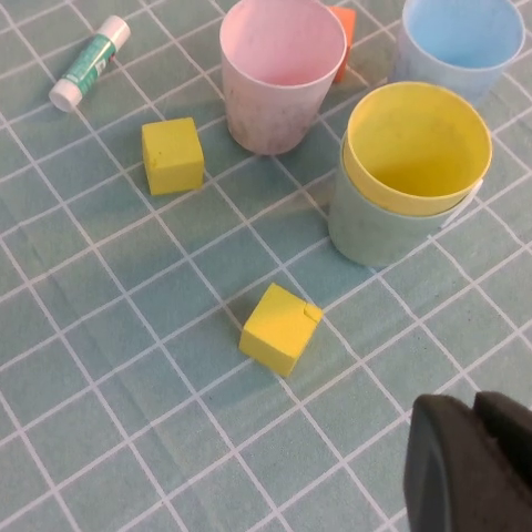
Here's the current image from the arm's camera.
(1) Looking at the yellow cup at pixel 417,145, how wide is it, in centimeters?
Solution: 7.8 cm.
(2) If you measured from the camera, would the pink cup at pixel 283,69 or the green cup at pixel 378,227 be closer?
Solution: The green cup.
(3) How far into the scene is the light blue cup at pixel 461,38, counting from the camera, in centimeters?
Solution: 46.1 cm.
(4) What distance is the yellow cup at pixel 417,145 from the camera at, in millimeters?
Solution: 416 mm.
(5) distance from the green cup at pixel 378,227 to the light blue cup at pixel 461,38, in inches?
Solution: 6.8 in.
